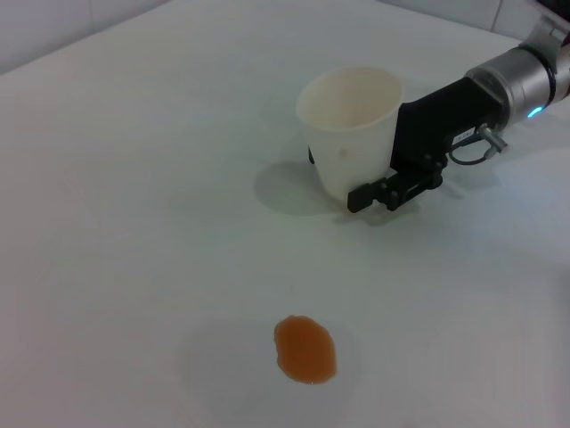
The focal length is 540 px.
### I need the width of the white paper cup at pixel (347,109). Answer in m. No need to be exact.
0.06m

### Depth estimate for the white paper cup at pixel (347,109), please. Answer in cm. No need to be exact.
40cm

